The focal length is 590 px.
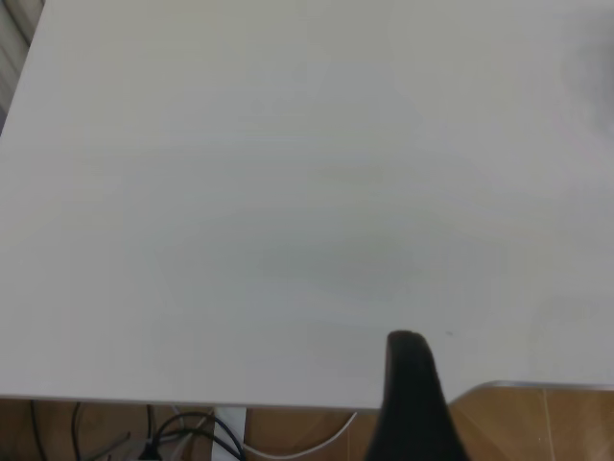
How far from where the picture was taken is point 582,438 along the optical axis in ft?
4.072

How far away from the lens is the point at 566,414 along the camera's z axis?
4.145 feet

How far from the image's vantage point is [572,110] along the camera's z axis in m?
0.575

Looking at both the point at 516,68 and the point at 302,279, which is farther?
the point at 516,68

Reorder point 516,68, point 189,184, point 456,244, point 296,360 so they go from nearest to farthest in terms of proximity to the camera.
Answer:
point 296,360 → point 456,244 → point 189,184 → point 516,68

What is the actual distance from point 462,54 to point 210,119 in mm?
267

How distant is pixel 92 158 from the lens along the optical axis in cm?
57.0

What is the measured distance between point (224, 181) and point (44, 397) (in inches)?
9.31

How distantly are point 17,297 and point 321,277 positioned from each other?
26.2 cm

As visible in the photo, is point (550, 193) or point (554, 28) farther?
point (554, 28)

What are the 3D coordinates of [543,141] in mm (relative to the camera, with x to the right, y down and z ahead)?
(218, -91, 561)

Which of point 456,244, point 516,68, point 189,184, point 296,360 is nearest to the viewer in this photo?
point 296,360

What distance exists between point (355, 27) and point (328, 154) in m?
0.162

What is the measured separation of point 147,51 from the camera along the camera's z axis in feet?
2.056

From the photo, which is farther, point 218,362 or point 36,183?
point 36,183

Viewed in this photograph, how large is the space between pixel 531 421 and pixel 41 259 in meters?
1.084

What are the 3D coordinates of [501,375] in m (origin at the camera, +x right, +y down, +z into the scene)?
(0.148, 0.109, 0.468)

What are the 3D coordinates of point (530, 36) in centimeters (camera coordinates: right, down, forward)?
(22.5, -20.8, 61.6)

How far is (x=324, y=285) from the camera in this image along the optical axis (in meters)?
0.506

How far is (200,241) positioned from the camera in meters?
0.528

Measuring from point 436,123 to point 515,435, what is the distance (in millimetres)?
912

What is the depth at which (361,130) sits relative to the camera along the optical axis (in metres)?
0.574

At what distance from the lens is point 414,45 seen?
24.29 inches
